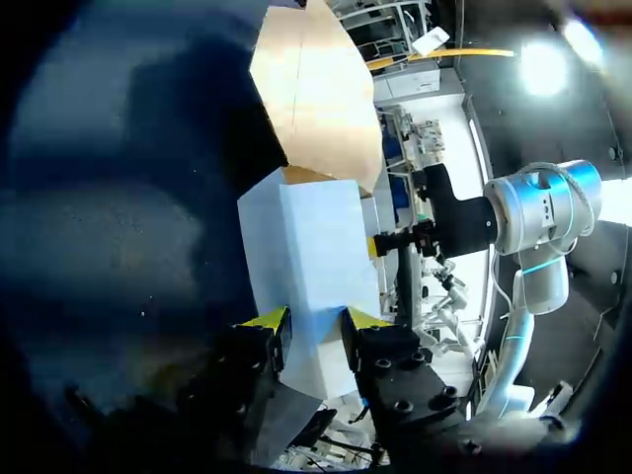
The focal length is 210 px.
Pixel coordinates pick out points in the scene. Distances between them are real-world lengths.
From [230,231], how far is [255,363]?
7.7cm

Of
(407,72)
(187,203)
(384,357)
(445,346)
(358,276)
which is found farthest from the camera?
(407,72)

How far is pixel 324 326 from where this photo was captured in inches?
4.19

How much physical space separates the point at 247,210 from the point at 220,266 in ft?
0.116

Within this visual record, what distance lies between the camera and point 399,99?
3.644m

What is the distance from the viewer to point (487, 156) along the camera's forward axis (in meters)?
3.172

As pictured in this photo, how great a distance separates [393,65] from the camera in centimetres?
274.8

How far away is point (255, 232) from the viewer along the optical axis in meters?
0.114

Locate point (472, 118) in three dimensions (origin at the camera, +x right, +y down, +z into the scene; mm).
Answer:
(3503, -2550, 3227)

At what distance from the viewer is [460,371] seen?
390.3 centimetres

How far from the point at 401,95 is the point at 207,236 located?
15.976 feet

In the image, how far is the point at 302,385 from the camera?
0.110m

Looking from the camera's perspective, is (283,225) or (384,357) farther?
(283,225)

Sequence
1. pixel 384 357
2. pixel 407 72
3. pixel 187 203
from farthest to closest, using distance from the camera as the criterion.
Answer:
pixel 407 72, pixel 187 203, pixel 384 357

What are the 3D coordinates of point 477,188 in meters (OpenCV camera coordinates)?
(3.672, -1.000, 3.693)

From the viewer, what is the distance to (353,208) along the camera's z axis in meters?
0.119

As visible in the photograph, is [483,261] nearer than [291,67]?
No

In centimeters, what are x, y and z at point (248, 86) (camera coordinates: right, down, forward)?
(-5.6, -11.7, 13.1)

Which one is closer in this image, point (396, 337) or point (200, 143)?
point (396, 337)

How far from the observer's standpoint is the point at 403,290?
126.8 centimetres

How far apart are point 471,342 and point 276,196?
5.246 ft

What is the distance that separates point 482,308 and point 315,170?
230.75 inches
